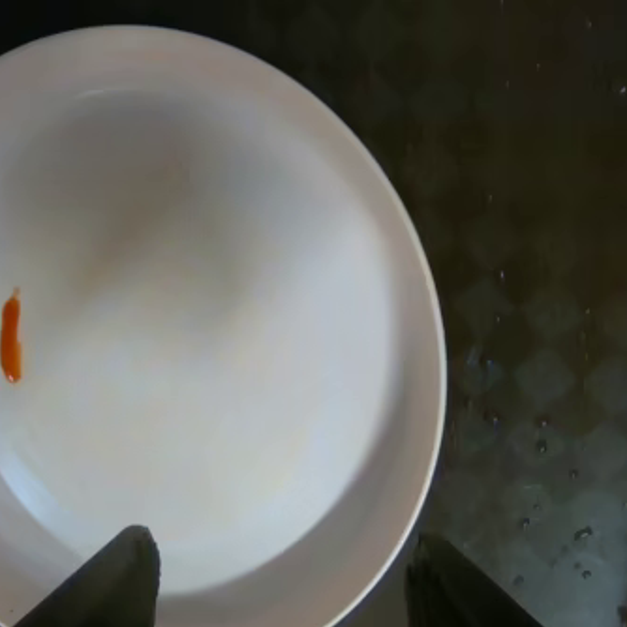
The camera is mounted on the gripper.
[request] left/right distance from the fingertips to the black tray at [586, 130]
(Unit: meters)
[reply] right by 0.080 m
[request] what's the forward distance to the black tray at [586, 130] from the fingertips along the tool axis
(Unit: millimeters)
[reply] 94 mm
